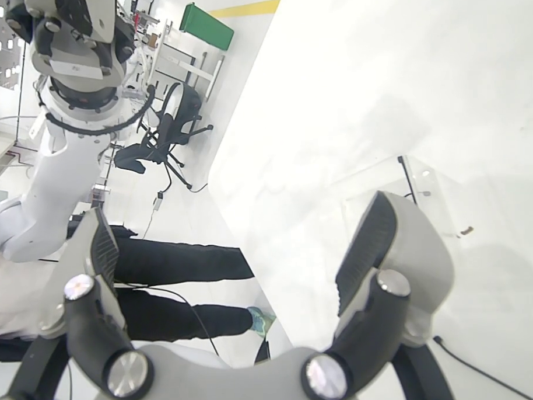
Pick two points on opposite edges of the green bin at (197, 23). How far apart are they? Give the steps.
Actual size ~ 49.0 cm
Edge pixels: (183, 15), (231, 38)
Size in the image = sqrt((231 - 183)**2 + (38 - 15)**2) = 53 px
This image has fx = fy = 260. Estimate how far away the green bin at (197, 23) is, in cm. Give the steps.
Depth = focal length * actual size / size in the image = 260 * 49.0 / 53 = 240.4 cm
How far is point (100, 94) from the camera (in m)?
0.27
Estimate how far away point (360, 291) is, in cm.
7.7
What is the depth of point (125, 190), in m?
5.49
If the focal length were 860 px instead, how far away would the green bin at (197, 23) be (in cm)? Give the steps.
Depth = focal length * actual size / size in the image = 860 * 49.0 / 53 = 795.1 cm
